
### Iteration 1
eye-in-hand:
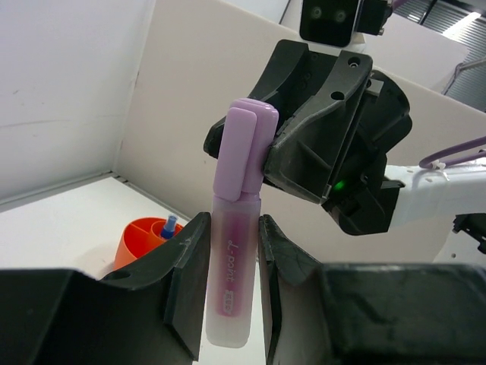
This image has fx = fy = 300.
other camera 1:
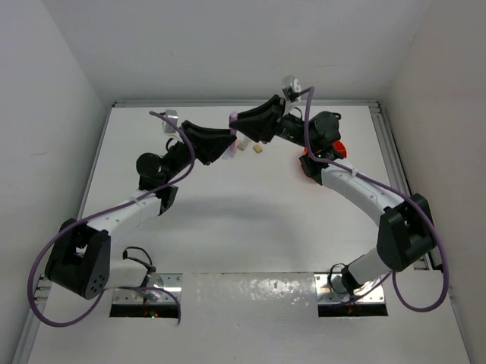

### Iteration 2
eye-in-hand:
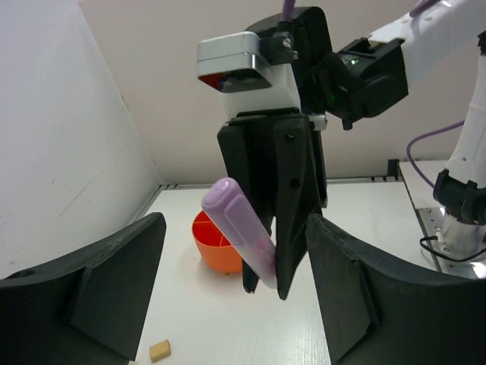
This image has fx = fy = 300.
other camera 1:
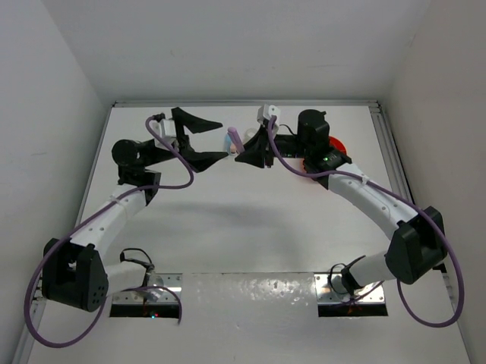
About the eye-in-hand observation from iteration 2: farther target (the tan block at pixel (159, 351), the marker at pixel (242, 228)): the tan block
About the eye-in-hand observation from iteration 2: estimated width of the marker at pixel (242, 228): 22 mm
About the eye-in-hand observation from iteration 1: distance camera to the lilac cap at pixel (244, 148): 128 mm
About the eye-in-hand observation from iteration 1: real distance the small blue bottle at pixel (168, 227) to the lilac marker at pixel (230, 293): 382 mm
